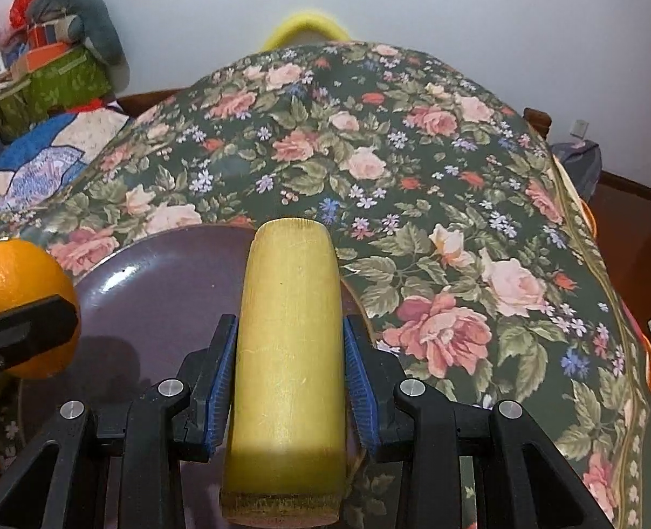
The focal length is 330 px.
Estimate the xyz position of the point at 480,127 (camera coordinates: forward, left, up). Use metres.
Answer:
(0.346, -0.190, 0.159)

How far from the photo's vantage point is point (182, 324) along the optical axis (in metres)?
0.169

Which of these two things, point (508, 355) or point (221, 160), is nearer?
point (508, 355)

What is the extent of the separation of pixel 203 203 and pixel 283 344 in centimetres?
20.1

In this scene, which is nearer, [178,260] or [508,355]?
[508,355]

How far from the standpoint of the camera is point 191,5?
3.133 ft

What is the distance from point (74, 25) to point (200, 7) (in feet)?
1.911

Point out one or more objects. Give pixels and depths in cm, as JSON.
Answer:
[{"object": "purple plate", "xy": [146, 286], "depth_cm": 18.3}, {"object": "floral cloth", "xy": [432, 188], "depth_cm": 26.5}]

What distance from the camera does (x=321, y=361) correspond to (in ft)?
0.315

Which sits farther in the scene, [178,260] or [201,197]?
[201,197]

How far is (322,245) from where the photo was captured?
126 millimetres

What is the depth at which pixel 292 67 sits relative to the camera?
39.0 cm

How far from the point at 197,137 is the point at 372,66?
26.5cm

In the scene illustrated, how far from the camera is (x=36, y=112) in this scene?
89.3 cm

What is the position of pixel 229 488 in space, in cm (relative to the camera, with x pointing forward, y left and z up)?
(7.2, 2.3, -6.0)

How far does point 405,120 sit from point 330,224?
183 mm

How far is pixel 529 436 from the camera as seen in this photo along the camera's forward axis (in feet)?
0.196

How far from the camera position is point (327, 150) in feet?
0.993
